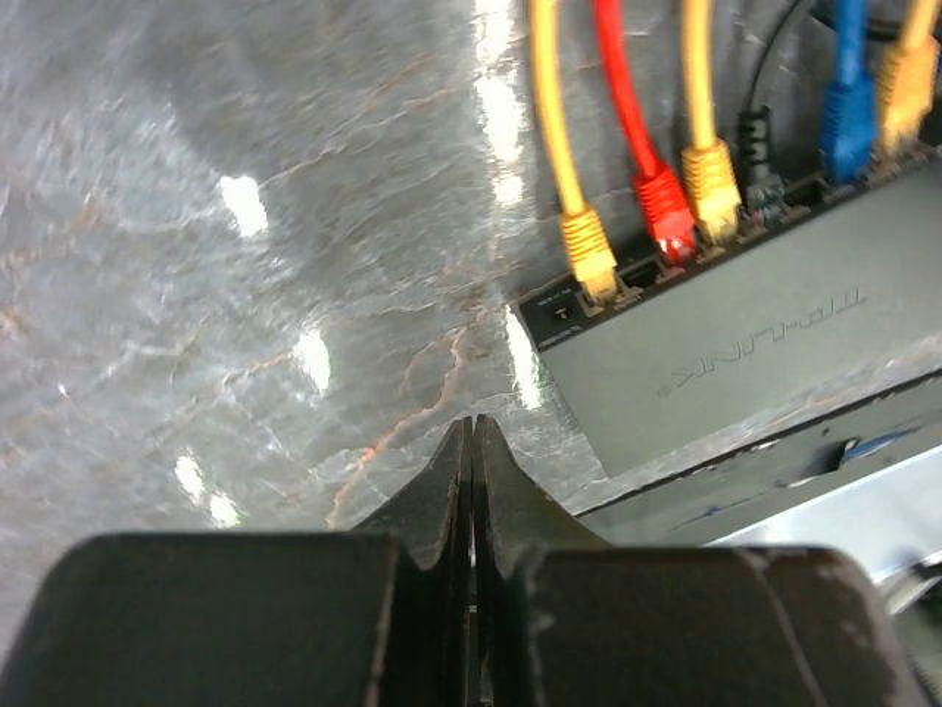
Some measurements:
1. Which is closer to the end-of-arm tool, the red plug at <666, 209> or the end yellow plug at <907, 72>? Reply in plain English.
The red plug is the nearer one.
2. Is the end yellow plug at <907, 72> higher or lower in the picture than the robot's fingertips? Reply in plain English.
In the picture, the end yellow plug at <907, 72> appears higher than the robot's fingertips.
